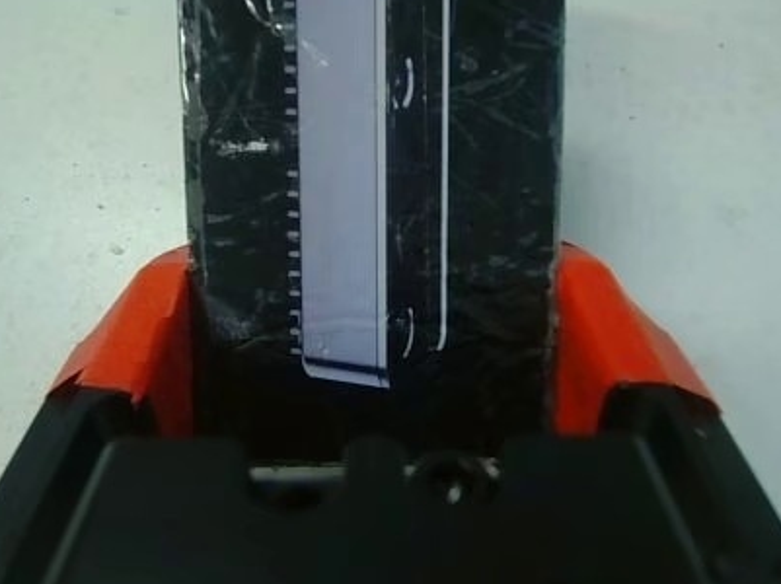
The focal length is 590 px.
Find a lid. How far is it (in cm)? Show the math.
Pixel: (374, 53)
Edges: (185, 129), (559, 129)
Size in pixels = 559 − 185 = 374 px
Physical size ≈ 6.1 cm
Depth = focal length × physical size / size in pixels = 590 × 6.1 / 374 = 9.6 cm
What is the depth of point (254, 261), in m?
0.098
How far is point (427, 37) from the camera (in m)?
0.091
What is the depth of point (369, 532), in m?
0.052
